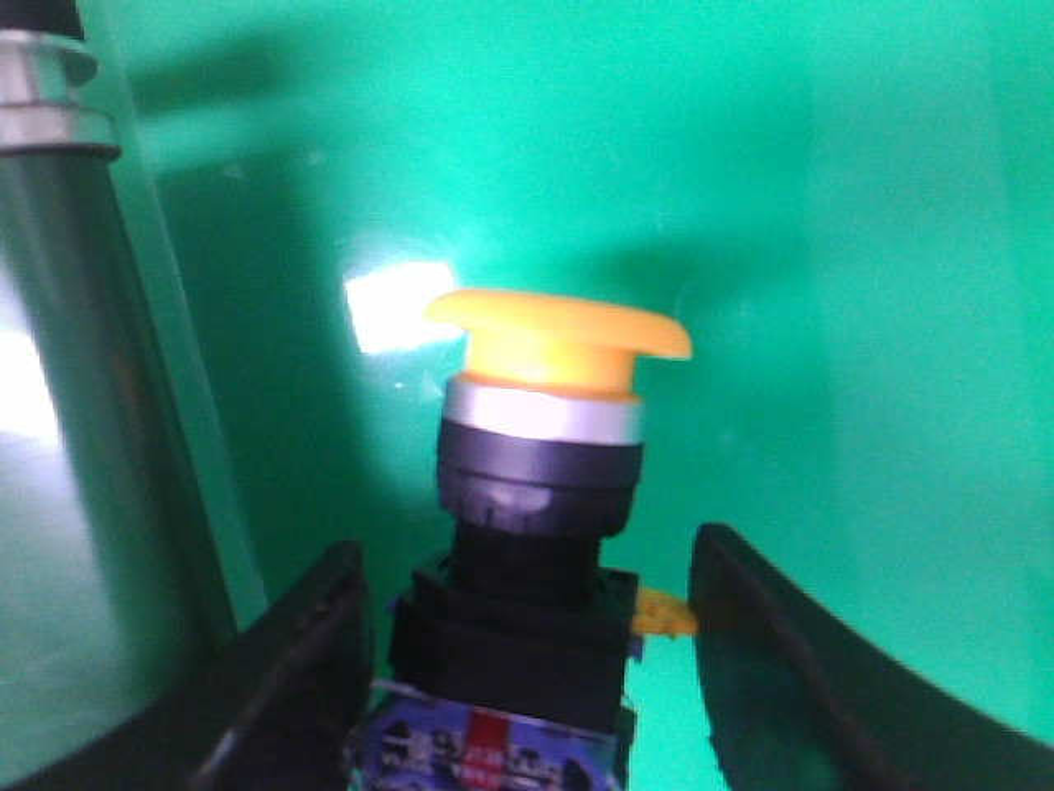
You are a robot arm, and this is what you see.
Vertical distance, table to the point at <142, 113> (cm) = 0.0
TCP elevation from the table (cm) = 5.8
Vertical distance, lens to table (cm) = 16.9
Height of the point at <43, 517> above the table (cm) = 6.6
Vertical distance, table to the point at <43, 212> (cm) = 6.5
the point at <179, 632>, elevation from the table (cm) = 6.3
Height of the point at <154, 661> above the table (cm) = 6.5
